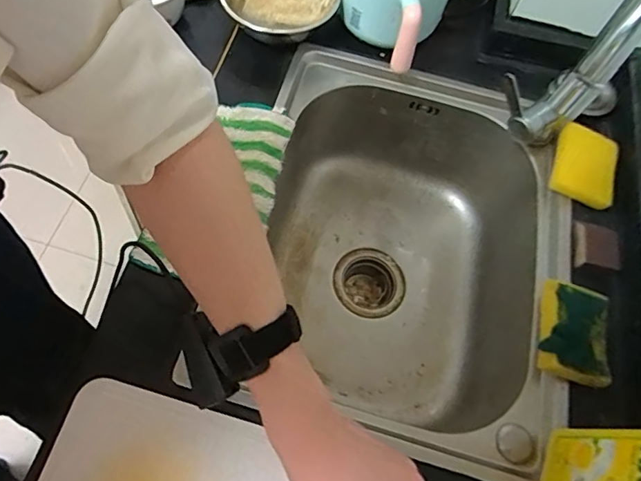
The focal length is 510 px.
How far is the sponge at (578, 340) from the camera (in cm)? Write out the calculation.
Edges: (574, 284), (574, 383)
Physical size ≈ 10.5 cm
Size in pixels = 383 - 284 = 99 px
Distance = focal length · physical size / size in pixels = 510 · 10.5 / 99 = 54.1 cm
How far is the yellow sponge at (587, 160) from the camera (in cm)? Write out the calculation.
Edges: (591, 129), (577, 202)
Physical size ≈ 9.6 cm
Size in pixels = √((591 - 577)² + (202 - 129)²) = 74 px
Distance = focal length · physical size / size in pixels = 510 · 9.6 / 74 = 66.2 cm
